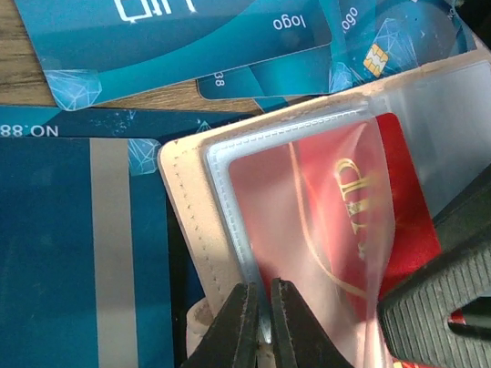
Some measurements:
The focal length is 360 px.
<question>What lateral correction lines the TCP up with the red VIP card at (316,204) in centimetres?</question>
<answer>right 1.5 cm</answer>
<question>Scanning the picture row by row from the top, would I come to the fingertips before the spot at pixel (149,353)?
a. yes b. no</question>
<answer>a. yes</answer>
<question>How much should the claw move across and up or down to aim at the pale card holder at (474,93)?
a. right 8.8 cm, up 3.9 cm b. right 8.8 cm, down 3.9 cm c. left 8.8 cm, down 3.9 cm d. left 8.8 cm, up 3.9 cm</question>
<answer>a. right 8.8 cm, up 3.9 cm</answer>
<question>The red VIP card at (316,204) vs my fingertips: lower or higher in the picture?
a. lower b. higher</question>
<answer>b. higher</answer>
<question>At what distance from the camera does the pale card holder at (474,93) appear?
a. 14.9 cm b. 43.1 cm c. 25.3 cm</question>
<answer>a. 14.9 cm</answer>
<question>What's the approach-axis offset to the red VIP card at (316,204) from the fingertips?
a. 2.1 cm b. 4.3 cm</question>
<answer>a. 2.1 cm</answer>
